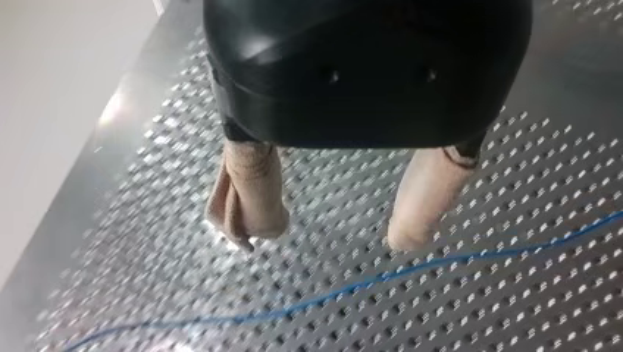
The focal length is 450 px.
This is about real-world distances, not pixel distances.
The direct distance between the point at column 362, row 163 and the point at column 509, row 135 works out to 132 millimeters.
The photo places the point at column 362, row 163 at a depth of 413 millimeters.
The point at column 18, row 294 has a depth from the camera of 400 millimeters.
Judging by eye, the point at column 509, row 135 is 400 millimeters from the camera.
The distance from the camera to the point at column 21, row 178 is 442 millimeters.
